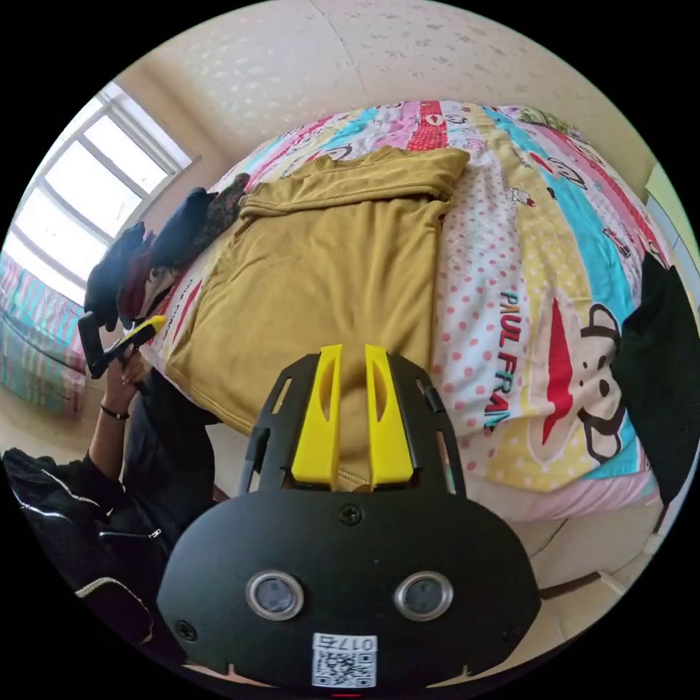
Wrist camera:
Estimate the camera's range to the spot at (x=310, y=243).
About 308 millimeters

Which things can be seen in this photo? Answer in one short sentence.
A bed with a colorful cartoon-print cover, a mustard-yellow garment, dark clothes, a window, a curtain, a person in black and two grippers are in view.

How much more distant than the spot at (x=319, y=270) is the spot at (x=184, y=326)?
About 89 millimeters

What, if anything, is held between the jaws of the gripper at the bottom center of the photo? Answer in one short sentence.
Nothing is held between the jaws, which are open over the edge of a mustard-yellow garment.

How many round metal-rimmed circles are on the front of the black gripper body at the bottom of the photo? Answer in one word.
Two

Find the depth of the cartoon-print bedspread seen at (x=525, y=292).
About 173 millimeters

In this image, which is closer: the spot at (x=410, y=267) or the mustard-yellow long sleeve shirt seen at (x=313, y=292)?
The spot at (x=410, y=267)

